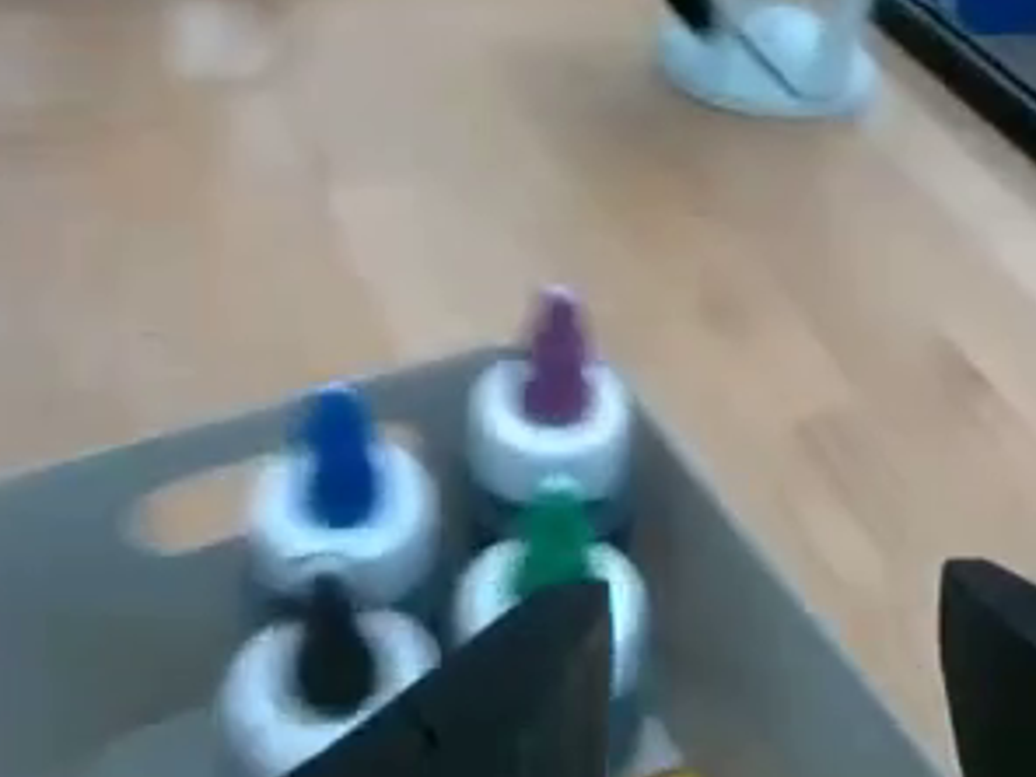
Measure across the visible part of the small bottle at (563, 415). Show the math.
Physical size ≈ 2.9 cm
Edges: (471, 413), (632, 417)
Size in pixels = √((632 − 471)² + (417 − 413)²) = 161 px
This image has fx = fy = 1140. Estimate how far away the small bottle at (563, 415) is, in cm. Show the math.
Depth = focal length × physical size / size in pixels = 1140 × 2.9 / 161 = 20.5 cm
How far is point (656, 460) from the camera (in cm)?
23.3
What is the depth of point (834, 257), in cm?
43.1
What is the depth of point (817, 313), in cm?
40.3
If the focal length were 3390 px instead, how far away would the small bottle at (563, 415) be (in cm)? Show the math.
Depth = focal length × physical size / size in pixels = 3390 × 2.9 / 161 = 61.1 cm
